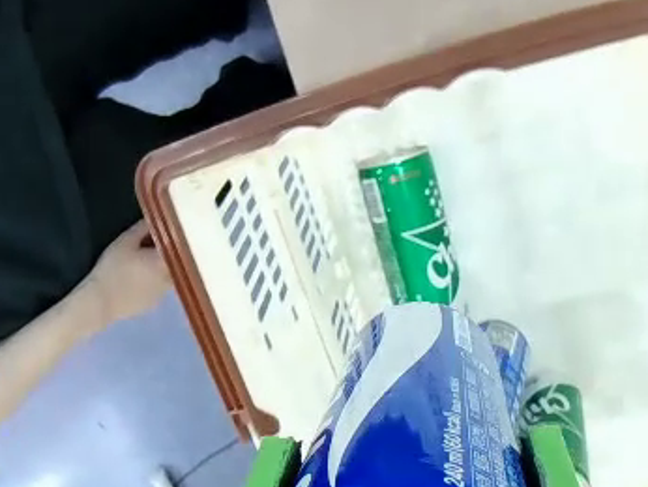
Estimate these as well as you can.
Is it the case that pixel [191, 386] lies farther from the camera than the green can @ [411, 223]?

yes

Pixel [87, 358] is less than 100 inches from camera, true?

yes

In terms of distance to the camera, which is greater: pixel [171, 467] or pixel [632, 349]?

pixel [171, 467]

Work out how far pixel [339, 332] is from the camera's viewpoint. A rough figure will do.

18 inches

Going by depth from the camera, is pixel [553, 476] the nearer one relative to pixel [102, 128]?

yes

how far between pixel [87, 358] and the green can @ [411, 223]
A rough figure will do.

64 inches

